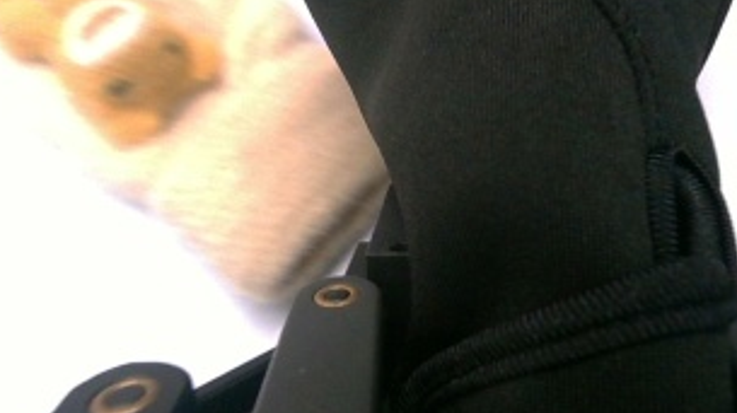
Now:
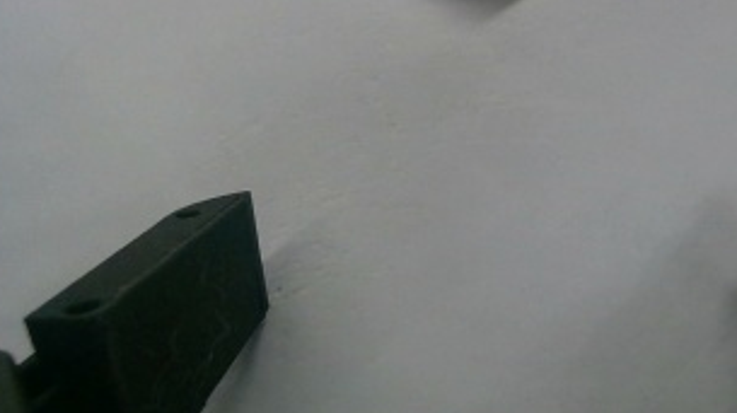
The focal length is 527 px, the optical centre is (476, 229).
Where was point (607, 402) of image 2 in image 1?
out of view
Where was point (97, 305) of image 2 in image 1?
on the gripper
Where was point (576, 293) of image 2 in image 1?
out of view
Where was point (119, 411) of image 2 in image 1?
on the gripper
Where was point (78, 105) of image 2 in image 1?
out of view
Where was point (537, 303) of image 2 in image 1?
out of view
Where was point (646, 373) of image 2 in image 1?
out of view
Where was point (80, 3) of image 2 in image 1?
out of view
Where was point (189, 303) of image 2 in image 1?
on the gripper
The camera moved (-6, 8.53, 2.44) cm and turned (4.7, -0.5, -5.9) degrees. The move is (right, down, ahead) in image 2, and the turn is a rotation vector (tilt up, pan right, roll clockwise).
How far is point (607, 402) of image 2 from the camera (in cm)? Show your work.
Same point in image 1: out of view, so can't triangulate
Depth ≈ 9.3 cm
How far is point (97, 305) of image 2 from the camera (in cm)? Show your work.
Same point in image 1: it moves with the camera, so can't triangulate
Depth ≈ 5.8 cm
